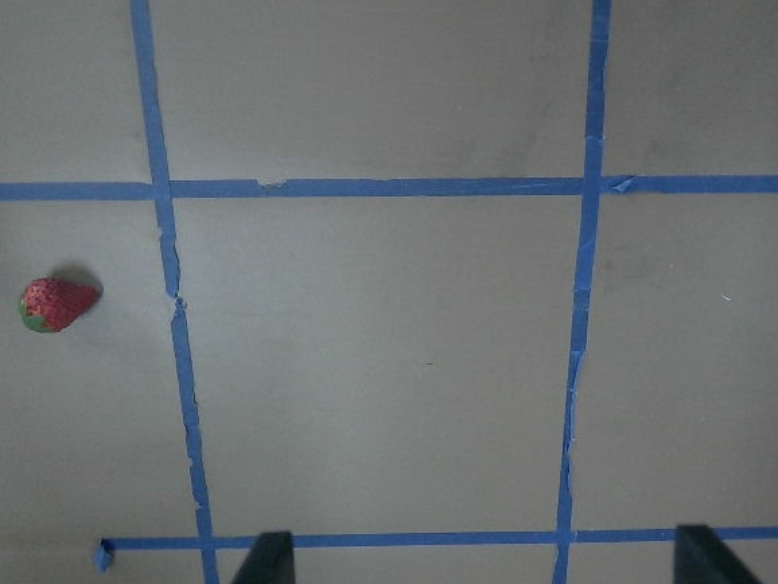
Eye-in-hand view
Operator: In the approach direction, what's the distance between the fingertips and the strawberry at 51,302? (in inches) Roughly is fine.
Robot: ~7in
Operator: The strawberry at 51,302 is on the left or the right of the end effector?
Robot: left
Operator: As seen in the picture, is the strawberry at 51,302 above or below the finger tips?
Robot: above
